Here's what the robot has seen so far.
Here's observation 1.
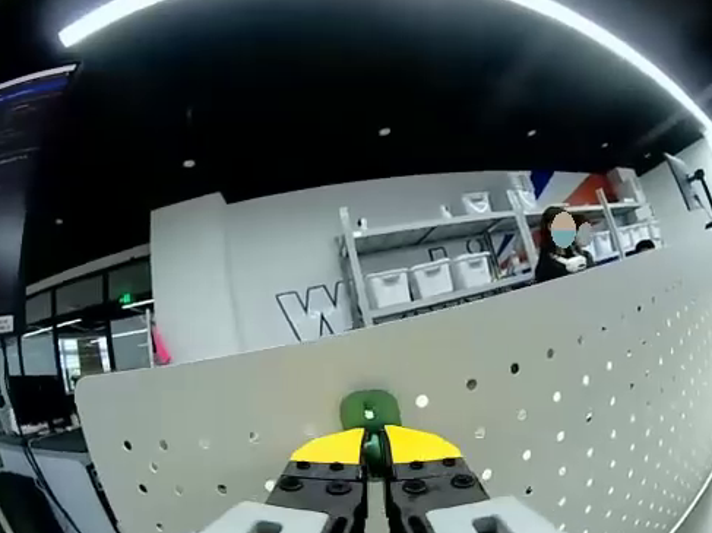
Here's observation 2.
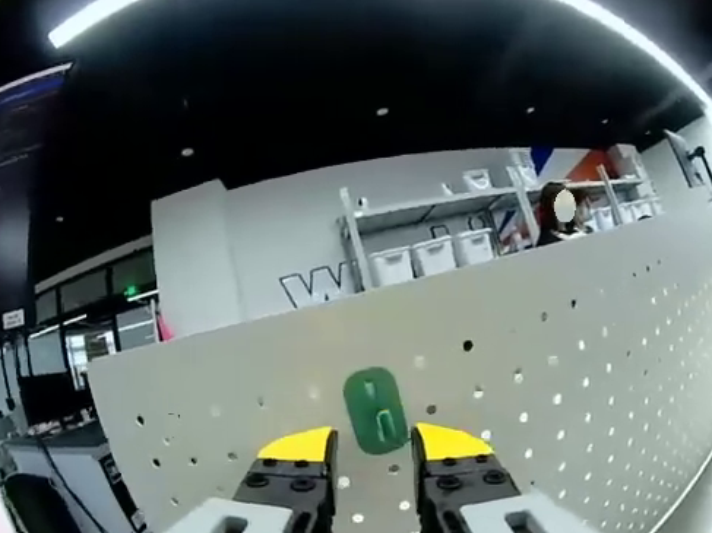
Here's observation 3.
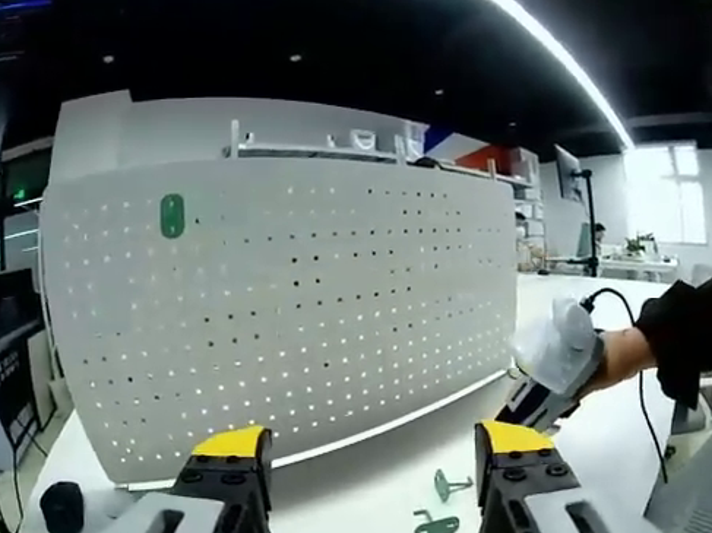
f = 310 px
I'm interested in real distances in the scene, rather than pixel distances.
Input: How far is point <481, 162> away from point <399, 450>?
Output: around 188.4 inches
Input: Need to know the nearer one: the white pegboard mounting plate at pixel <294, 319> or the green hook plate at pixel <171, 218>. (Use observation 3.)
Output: the green hook plate
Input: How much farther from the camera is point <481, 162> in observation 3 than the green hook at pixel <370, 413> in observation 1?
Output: 166.2 inches
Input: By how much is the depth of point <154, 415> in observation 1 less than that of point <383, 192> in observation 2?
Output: 111.1 inches
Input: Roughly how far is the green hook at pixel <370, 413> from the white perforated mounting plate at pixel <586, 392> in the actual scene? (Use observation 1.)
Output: around 5.2 inches
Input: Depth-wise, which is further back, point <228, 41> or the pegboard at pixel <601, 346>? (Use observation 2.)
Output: point <228, 41>
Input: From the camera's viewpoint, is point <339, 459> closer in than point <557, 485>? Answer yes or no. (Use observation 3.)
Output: no
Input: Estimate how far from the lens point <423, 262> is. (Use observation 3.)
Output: around 16.7 inches
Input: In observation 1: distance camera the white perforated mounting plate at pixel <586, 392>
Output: around 5.3 inches
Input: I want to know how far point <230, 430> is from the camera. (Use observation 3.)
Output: around 11.9 inches
